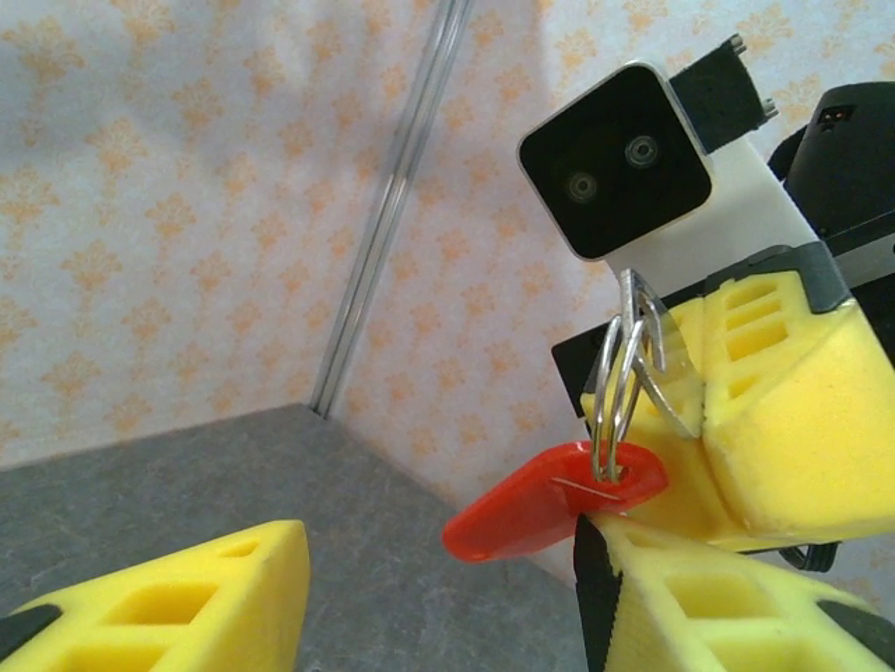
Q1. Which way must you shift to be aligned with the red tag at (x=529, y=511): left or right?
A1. right

